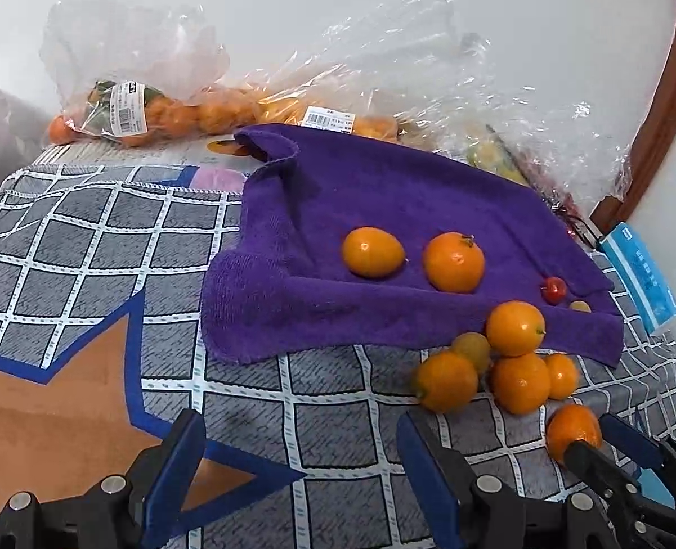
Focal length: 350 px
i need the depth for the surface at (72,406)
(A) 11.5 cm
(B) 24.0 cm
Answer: A
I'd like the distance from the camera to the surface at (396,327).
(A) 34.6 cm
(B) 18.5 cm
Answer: B
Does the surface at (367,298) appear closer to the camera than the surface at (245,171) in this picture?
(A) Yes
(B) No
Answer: A
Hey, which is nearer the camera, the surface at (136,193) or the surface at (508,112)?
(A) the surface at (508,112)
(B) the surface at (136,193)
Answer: B
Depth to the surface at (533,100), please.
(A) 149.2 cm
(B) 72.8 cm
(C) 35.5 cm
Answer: C
